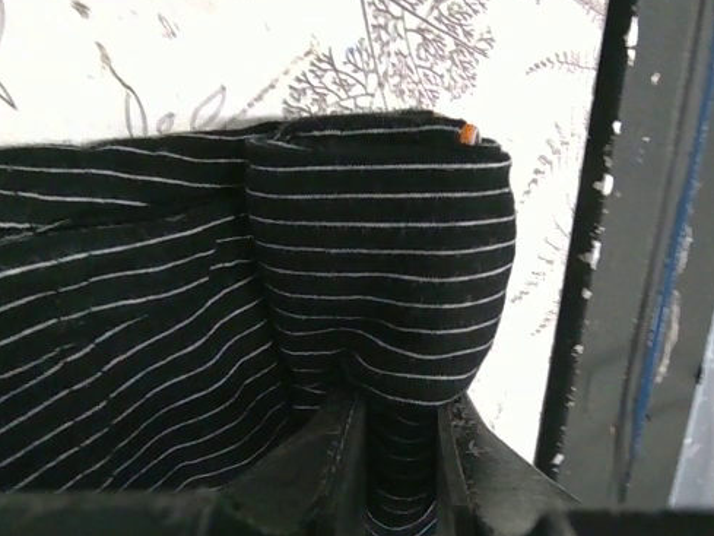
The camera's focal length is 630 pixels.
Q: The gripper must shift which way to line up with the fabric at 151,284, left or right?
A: left
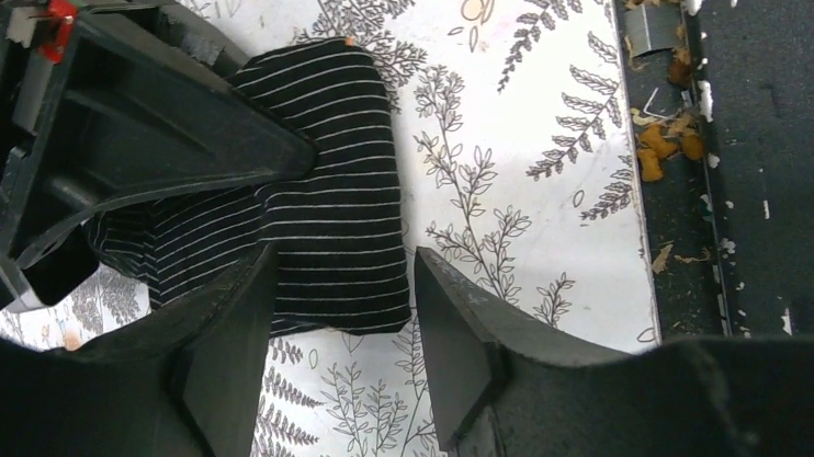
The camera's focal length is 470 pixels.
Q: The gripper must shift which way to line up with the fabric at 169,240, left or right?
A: left
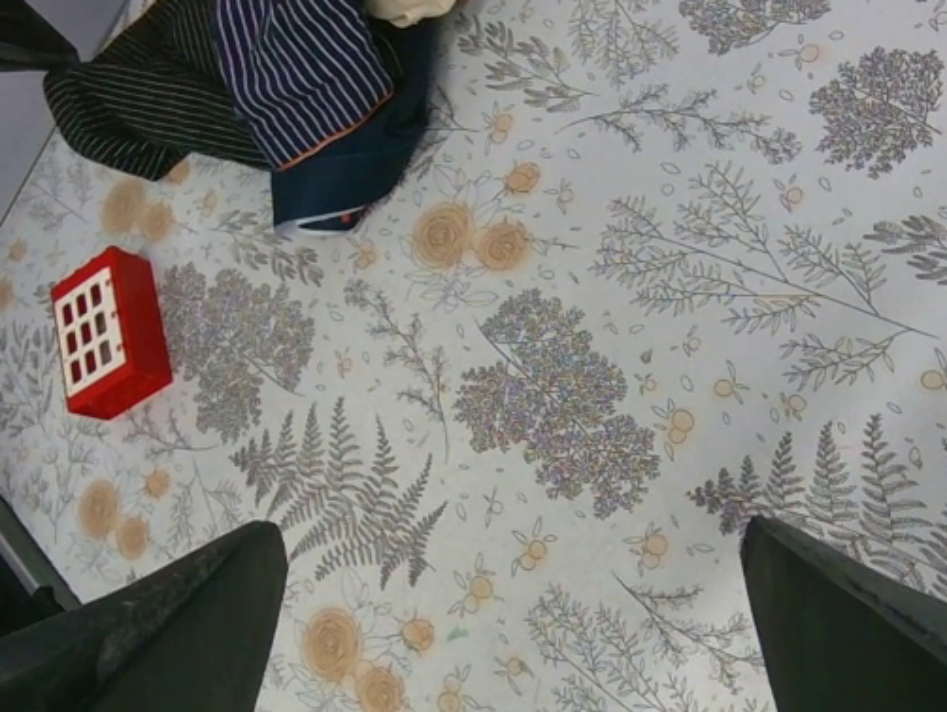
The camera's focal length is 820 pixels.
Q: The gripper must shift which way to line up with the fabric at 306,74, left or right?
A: left
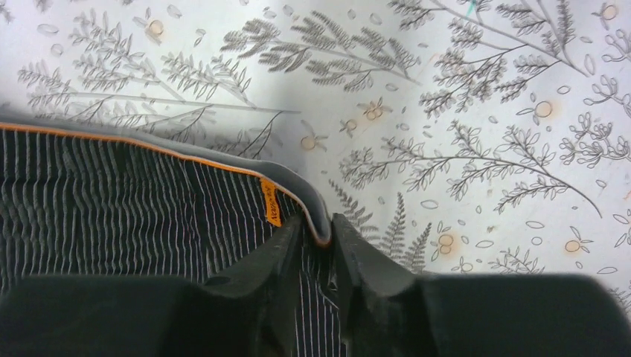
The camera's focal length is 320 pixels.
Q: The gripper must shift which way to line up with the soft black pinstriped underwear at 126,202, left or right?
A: left
